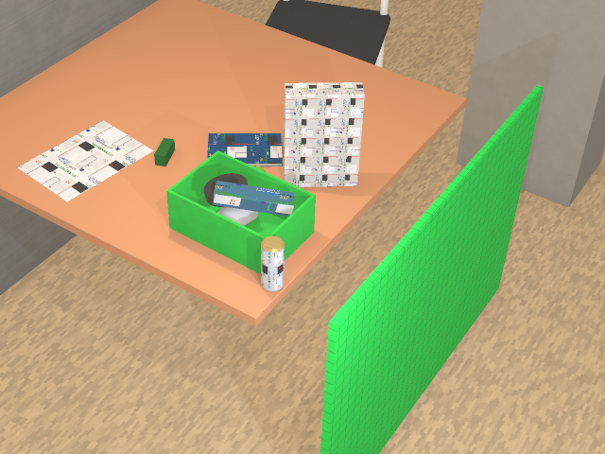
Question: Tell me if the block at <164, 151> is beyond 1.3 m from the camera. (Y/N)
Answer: Y

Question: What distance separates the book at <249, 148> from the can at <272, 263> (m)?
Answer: 0.55 m

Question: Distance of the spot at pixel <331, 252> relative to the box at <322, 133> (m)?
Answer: 0.98 m

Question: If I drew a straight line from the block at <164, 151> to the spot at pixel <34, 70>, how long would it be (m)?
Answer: 0.59 m

